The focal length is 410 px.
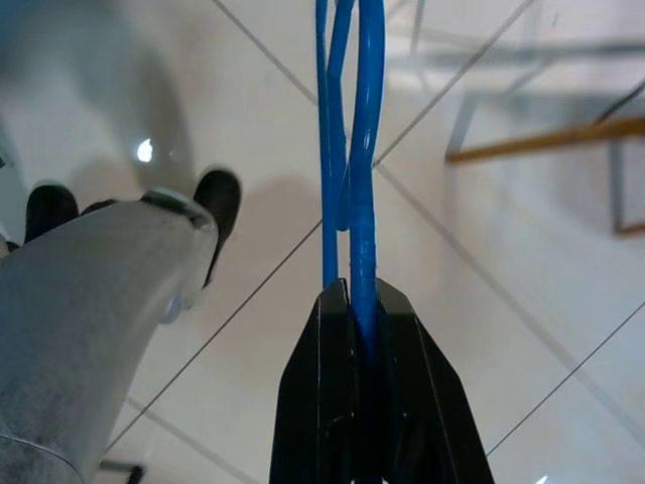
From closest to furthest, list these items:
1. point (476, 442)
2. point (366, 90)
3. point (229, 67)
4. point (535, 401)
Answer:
point (476, 442), point (366, 90), point (229, 67), point (535, 401)

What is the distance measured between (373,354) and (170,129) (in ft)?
1.970

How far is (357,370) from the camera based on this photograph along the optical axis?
0.071 metres

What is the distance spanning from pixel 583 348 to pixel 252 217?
68.9cm

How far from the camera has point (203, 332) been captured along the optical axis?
0.660 meters

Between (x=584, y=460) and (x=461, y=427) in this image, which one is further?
(x=584, y=460)

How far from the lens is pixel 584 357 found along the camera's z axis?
797 mm

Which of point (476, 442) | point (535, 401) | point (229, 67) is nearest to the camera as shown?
point (476, 442)

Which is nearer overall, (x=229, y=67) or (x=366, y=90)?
(x=366, y=90)

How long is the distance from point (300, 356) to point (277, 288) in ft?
1.928

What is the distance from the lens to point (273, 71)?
59.9 centimetres

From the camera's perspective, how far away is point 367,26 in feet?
0.282

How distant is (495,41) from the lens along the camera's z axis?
2.117ft

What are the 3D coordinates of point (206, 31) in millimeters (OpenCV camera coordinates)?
(-173, -300, 582)

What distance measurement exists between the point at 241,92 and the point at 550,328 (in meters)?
0.701

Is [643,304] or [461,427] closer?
[461,427]

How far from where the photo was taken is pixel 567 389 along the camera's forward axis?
802 millimetres

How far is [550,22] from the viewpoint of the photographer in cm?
65.1

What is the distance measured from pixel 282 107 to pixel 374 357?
58.1cm

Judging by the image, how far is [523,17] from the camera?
645 millimetres

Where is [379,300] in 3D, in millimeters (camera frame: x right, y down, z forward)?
(11, 13, 83)

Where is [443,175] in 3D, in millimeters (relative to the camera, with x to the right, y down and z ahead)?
(196, -103, 667)
